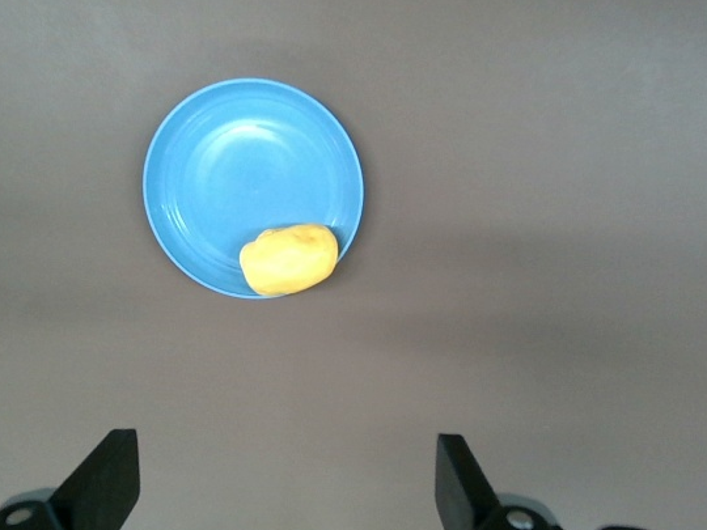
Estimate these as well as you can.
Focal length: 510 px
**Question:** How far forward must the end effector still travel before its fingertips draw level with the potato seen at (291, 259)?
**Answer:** approx. 28.6cm

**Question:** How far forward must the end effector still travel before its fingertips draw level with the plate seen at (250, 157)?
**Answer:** approx. 32.5cm

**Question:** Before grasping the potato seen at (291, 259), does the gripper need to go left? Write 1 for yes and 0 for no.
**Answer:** 1

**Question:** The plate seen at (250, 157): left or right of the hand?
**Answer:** left

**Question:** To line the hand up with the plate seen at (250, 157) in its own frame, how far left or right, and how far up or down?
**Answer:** 5.6cm left, 11.7cm up

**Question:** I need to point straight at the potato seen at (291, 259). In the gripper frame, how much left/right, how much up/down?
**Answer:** 1.6cm left, 2.6cm up

